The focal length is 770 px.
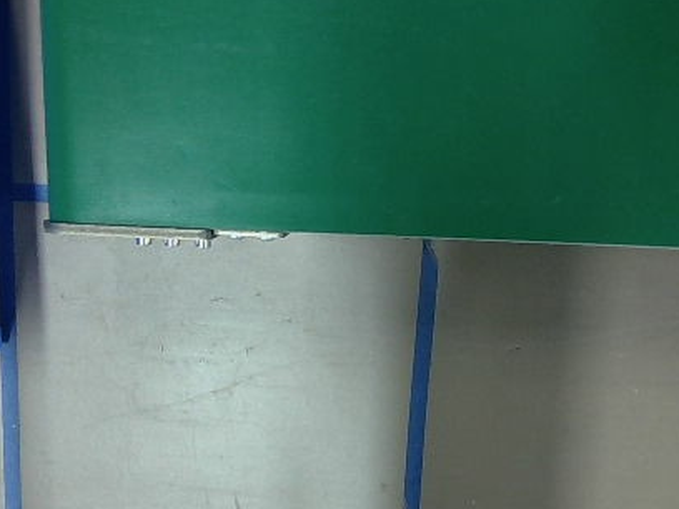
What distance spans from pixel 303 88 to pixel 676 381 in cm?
27.0

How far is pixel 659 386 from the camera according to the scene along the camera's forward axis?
43.7 centimetres

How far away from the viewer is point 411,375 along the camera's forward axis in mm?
445

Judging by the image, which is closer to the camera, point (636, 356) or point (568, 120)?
point (568, 120)

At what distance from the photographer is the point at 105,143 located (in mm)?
366

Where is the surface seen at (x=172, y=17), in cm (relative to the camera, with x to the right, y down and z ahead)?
(-7.4, -10.6, 35.8)

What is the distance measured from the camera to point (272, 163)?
0.363m

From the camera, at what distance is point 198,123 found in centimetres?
36.3

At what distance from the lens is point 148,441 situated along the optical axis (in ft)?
1.504

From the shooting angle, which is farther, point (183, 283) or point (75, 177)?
point (183, 283)

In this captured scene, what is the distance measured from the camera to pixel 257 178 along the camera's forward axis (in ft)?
1.196

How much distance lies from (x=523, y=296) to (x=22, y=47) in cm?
30.7

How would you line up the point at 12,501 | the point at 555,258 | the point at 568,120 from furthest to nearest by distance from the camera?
the point at 12,501, the point at 555,258, the point at 568,120

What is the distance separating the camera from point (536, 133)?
355 mm

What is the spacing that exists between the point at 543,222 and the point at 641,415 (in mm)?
158

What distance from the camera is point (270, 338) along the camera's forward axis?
17.58 inches

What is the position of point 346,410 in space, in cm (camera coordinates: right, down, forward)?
(0.4, 9.2, 44.9)

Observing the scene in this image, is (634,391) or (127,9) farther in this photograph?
(634,391)

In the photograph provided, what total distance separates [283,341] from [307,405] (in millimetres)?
40

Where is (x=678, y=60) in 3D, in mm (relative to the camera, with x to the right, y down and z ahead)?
(153, -87, 349)

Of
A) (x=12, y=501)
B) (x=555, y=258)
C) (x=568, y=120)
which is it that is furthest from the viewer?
(x=12, y=501)

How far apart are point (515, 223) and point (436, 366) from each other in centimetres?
11.8

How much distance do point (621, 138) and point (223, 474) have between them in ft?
0.956
